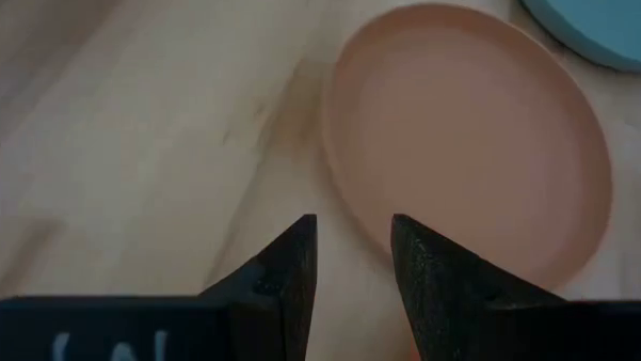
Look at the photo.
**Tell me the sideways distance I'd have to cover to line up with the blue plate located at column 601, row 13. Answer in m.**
right: 0.233 meters

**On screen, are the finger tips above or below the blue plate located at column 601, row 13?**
below

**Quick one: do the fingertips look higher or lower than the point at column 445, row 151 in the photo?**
lower

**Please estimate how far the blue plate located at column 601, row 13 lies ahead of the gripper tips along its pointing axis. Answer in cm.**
23.9 centimeters

